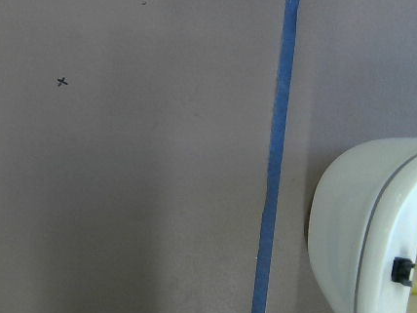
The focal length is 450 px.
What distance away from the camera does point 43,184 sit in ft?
1.118

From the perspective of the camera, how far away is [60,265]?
0.346 meters

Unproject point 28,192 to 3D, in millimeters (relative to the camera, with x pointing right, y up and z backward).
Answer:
(-139, -28, -341)

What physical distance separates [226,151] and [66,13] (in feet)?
0.528

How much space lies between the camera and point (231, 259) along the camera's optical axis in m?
0.350

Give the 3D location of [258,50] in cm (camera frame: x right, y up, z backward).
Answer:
(3.7, 8.0, -33.8)

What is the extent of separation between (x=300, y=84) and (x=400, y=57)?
0.251 feet

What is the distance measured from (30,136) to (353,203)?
0.235 meters

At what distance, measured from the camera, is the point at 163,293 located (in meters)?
0.350

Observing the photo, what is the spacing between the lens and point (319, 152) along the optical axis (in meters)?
0.346

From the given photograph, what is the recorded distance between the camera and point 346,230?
9.52 inches

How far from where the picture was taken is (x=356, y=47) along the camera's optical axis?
340 mm

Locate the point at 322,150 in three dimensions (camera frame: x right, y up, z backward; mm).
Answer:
(86, 5, -346)

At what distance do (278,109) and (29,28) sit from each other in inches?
7.83

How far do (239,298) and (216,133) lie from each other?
0.419 ft

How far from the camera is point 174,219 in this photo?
346 mm

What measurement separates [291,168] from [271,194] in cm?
2.5

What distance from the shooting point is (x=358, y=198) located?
0.241m
